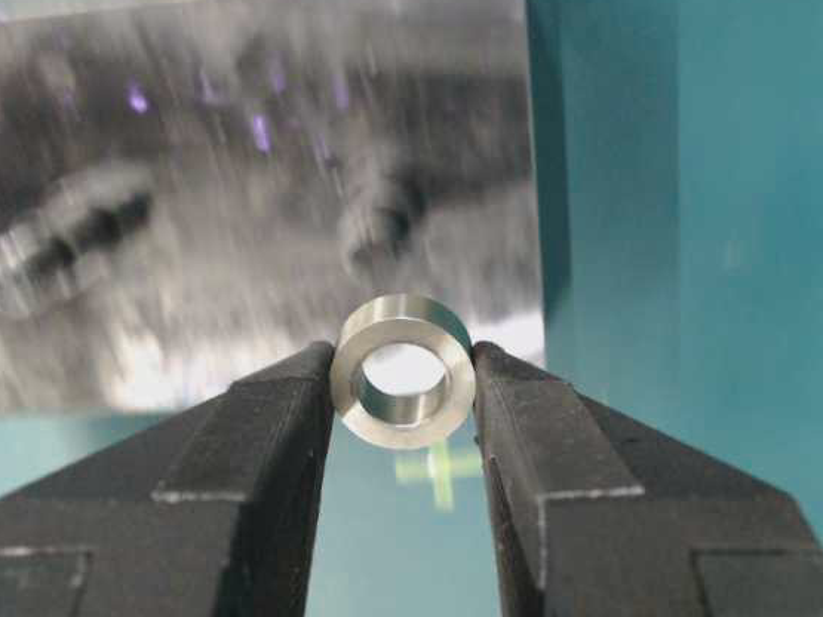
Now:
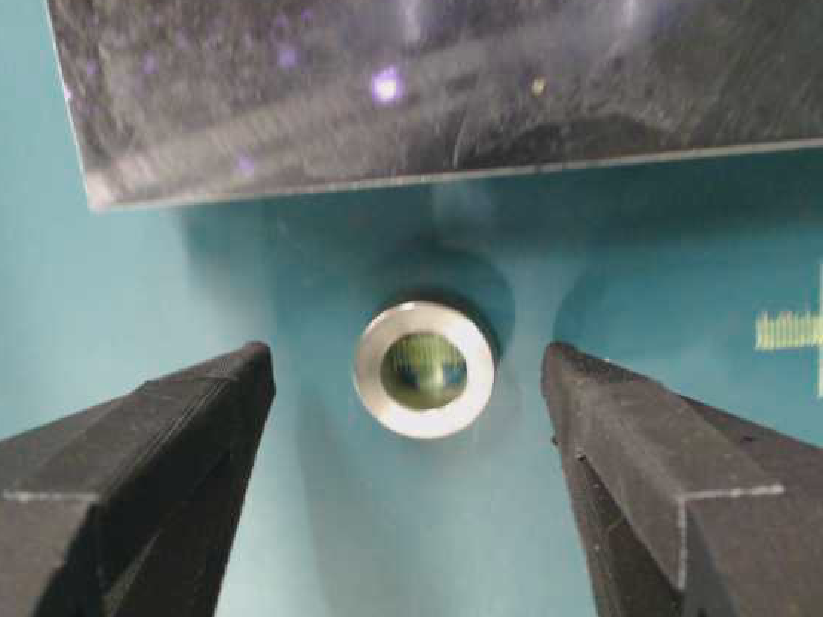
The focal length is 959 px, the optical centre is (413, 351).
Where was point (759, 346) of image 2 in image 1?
[398, 476]
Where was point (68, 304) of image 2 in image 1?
out of view
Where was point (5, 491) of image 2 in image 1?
on the gripper
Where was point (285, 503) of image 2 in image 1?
hidden
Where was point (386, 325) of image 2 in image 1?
moved
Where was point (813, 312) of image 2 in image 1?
[427, 457]
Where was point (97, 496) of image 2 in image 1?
on the gripper
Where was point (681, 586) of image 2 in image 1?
on the gripper
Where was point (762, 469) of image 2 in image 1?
on the gripper
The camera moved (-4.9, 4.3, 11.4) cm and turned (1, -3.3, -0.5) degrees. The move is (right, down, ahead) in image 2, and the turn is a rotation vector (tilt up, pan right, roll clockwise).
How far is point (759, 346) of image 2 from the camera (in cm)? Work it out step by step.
Match in image 1: (398, 476)
Lens distortion: small
Corrected for the turn = (398, 476) rotated by (-1, 3.3, 0.5) degrees = (452, 493)
Disparity in x = 452 - 759 = -307 px
Pixels from centre = 452 - 413 = 39 px
Depth = (focal length * move right - pixels from centre * move ahead) / disparity = (959 * (-4.9) - 39 * 11.4) / (-307) = (-4699.1 - 444.6) / (-307) = -5143.7 / (-307) = 16.8 cm
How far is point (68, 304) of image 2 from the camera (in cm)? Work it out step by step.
Match in image 1: out of view, so can't triangulate
Estimated depth: about 17.8 cm
